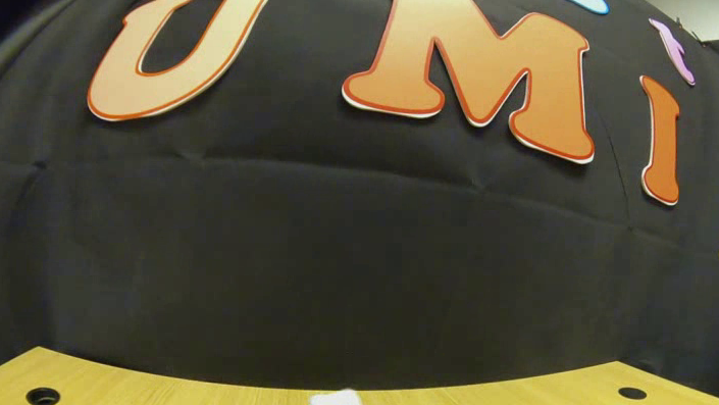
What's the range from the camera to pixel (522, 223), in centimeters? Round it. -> About 41 cm.
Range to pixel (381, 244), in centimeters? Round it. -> About 38 cm.
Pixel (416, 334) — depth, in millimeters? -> About 379 mm.
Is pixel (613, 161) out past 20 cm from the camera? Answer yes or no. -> Yes.
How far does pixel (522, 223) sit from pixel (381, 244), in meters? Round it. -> About 0.20 m.
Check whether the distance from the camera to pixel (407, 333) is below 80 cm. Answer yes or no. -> Yes.
